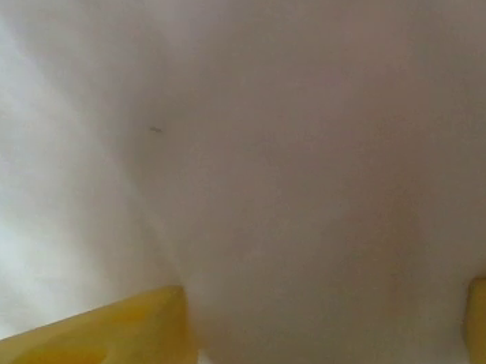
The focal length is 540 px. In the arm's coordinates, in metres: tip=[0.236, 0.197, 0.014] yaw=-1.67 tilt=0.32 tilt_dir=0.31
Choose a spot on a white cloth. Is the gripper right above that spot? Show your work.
White cloth: at (317, 55)
Spot straight below the gripper: (334, 297)
Error right in the picture ≈ -0.002 m
Error up in the picture ≈ 0.044 m
Picture right, in the arm's axes = (cos(yaw), sin(yaw)) = (cos(-1.67), sin(-1.67)) = (-0.099, -0.995)
Picture up, in the arm's axes = (-sin(yaw), cos(yaw)) = (0.995, -0.099)
Move = error right · picture right + error up · picture up = -0.002 · (-0.099, -0.995) + 0.044 · (0.995, -0.099) = (0.044, -0.002) m
Target = tip + move = (0.236, 0.197) + (0.044, -0.002) = (0.280, 0.195) m
Length of the move = √(0.044² + (-0.002)²) = 0.044 m
Lined up (within 0.02 m)? 0.044 ≥ 0.02, so no
